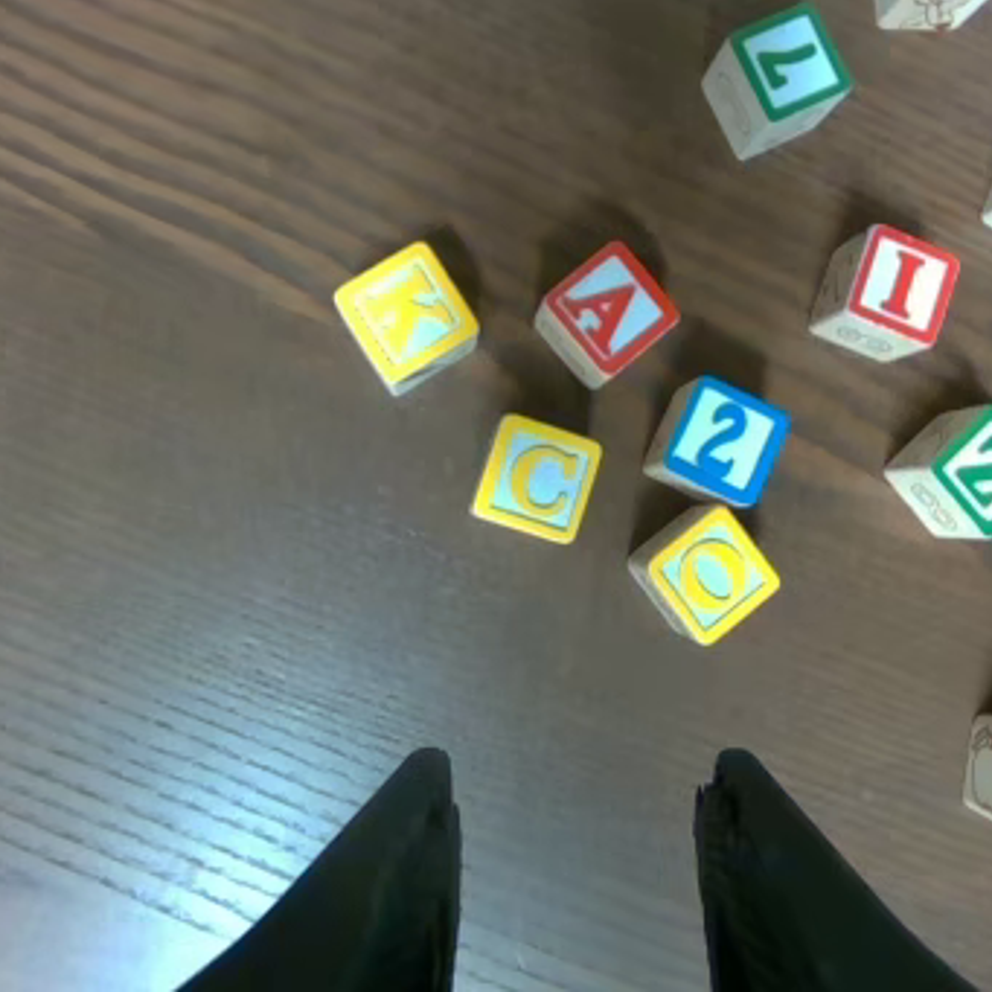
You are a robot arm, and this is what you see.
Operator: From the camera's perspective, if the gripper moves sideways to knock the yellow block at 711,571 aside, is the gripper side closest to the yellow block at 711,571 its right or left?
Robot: Right
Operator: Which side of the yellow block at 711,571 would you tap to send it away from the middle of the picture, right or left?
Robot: Left
